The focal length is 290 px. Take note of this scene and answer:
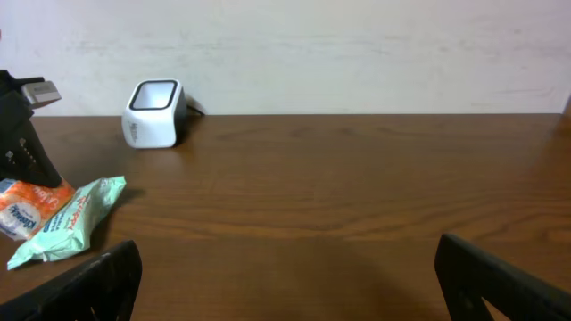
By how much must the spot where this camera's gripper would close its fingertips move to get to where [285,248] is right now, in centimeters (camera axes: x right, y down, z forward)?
(0.2, 5.7, 20.5)

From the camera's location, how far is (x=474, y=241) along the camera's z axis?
0.983 ft

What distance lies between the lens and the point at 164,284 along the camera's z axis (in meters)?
0.268

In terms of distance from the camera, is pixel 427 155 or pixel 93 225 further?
pixel 427 155

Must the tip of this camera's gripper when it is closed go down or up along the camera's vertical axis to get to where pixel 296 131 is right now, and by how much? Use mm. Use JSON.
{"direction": "up", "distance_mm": 86}

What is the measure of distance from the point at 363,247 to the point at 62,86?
658 millimetres

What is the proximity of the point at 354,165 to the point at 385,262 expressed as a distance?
0.178m

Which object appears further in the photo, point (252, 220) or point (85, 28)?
point (85, 28)

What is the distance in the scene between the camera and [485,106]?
1.905ft

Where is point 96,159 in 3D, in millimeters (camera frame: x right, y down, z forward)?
(-307, 0, 475)

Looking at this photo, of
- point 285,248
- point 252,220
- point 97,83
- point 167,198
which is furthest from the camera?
point 97,83

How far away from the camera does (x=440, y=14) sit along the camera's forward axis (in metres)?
0.501

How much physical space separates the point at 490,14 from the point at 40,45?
32.64 inches

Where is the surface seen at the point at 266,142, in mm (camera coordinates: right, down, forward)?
(-29, -30, 504)

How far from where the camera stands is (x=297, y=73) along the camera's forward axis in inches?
22.06

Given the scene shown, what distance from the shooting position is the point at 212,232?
1.064ft

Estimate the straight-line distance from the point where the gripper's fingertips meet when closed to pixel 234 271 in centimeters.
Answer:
20.3

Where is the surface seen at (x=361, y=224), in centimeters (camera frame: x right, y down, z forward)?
(8.9, 7.3, 32.7)

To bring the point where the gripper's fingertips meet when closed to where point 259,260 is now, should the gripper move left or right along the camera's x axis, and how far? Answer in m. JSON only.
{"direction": "left", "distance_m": 0.023}

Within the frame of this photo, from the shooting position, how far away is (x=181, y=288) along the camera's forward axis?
0.867 ft

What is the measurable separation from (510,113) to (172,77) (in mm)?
680

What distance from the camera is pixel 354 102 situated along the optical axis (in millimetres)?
586

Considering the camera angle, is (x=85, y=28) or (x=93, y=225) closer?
(x=93, y=225)

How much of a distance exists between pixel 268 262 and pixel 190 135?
1.077 ft

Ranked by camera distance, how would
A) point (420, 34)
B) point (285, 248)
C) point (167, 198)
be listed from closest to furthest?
point (285, 248)
point (167, 198)
point (420, 34)

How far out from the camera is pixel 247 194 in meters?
0.380

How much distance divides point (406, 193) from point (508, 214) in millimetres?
112
